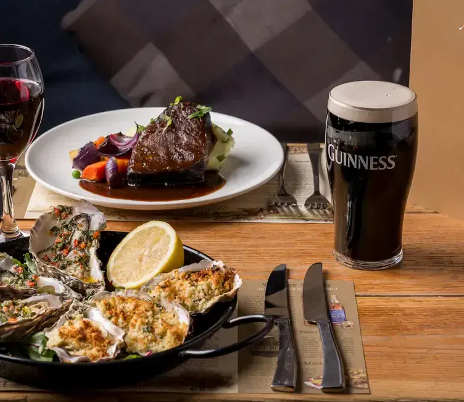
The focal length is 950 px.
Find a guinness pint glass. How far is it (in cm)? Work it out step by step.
Pixel: (369, 170)
Edges: (368, 268), (373, 81)
Apparent size = sqrt((373 - 368)^2 + (268 - 81)^2) = 187 px
Real size: about 16.3 cm
Depth = focal length * real size / apparent size = 950 * 16.3 / 187 = 82.8 cm
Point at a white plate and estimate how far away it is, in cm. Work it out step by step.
Pixel: (84, 129)
Edges: (27, 154), (282, 159)
Apparent size = sqrt((282 - 27)^2 + (159 - 154)^2) = 255 px
Real size: about 28.9 cm
Depth = focal length * real size / apparent size = 950 * 28.9 / 255 = 107.7 cm
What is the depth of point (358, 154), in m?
0.820
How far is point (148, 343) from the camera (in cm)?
72.3
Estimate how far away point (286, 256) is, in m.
0.901
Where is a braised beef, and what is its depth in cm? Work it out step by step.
Pixel: (172, 149)
Edges: (129, 184), (208, 113)
Apparent size = sqrt((208 - 129)^2 + (184 - 113)^2) = 106 px
Real size: about 11.6 cm
Depth = focal length * real size / apparent size = 950 * 11.6 / 106 = 104.0 cm
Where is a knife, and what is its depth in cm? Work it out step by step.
Pixel: (284, 328)
Edges: (275, 267), (287, 391)
Apparent size = sqrt((287 - 275)^2 + (391 - 267)^2) = 125 px
Real size: about 10.2 cm
Depth = focal length * real size / apparent size = 950 * 10.2 / 125 = 77.5 cm
